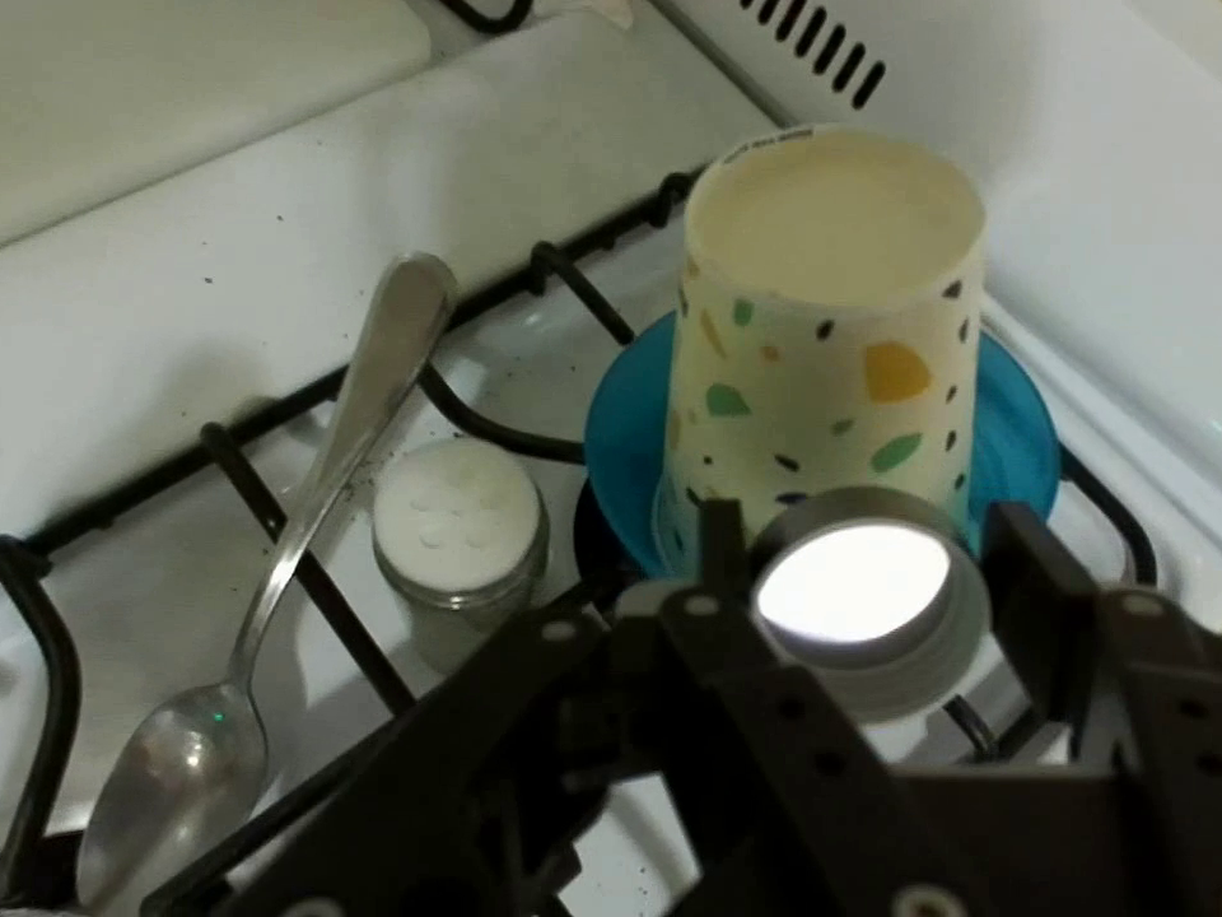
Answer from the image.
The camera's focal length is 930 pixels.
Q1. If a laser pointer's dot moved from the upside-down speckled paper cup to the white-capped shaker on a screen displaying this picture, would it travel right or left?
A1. Left.

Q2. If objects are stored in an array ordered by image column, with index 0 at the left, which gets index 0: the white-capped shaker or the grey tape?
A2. The white-capped shaker.

